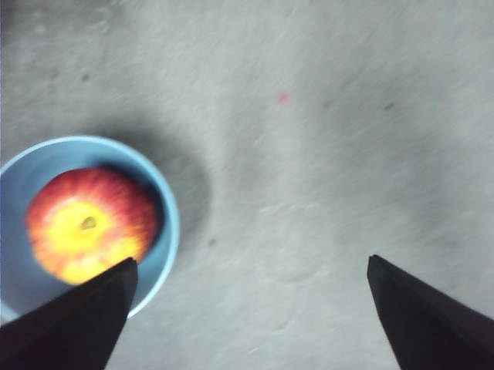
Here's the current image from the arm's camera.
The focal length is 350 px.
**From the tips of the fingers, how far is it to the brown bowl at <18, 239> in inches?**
I can't find the brown bowl in this picture.

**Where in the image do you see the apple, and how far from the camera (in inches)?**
<89, 223>, 8.0 inches

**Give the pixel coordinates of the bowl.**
<166, 223>

